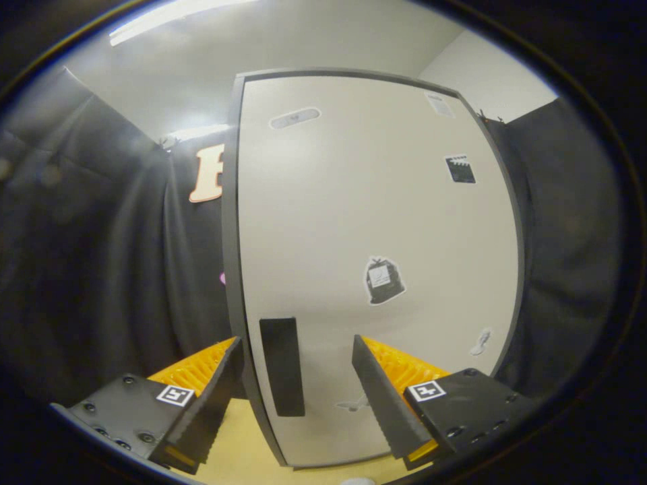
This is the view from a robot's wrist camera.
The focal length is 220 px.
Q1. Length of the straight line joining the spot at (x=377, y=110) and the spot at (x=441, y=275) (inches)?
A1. The distance is about 8.7 in.

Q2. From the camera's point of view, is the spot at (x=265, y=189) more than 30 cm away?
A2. Nope.

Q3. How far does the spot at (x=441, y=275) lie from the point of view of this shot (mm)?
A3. Roughly 192 mm.

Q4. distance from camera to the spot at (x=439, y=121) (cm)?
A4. Its depth is about 21.9 cm.

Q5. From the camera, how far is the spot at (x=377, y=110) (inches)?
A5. That's 8.4 in.

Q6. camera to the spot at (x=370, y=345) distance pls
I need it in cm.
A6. The spot at (x=370, y=345) sits about 12.7 cm away.

